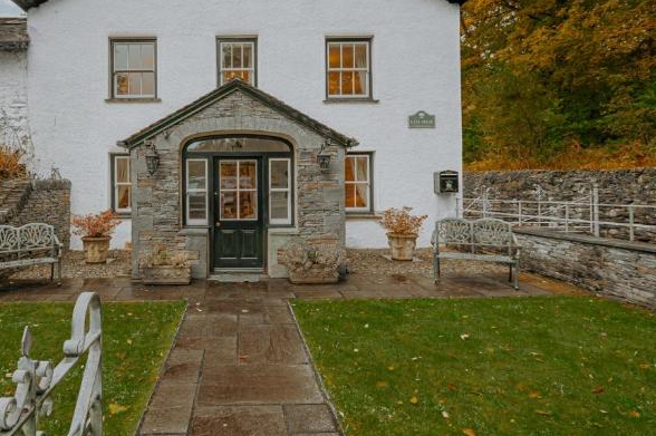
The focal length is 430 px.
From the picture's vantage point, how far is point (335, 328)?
6727mm

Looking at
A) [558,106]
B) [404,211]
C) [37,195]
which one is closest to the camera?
[37,195]

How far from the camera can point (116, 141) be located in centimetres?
1165

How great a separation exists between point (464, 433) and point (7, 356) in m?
5.17

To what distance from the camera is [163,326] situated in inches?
251

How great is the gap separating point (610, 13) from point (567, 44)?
3.98 ft

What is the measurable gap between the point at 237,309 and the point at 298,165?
11.0 ft

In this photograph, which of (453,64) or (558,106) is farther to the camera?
(558,106)

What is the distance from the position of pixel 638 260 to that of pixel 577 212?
514 centimetres

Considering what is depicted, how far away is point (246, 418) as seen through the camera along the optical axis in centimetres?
425

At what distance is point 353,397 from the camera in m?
4.78

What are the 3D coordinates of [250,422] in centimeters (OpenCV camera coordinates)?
(-78, 189, 420)

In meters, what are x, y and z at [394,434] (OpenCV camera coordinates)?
(0.49, 1.87, 4.24)

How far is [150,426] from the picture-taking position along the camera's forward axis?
12.8 ft

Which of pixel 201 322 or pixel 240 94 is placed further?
pixel 240 94

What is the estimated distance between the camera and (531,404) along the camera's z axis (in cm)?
505

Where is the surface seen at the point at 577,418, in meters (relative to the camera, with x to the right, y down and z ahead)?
(2.19, 1.82, 4.87)

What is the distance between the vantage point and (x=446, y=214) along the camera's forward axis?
13.9 metres

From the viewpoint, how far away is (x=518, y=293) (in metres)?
9.10

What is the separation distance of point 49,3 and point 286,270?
409 inches

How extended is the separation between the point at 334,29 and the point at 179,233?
785 centimetres

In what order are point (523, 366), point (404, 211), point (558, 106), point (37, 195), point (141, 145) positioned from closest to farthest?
1. point (523, 366)
2. point (141, 145)
3. point (37, 195)
4. point (404, 211)
5. point (558, 106)

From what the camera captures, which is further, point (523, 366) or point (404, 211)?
point (404, 211)
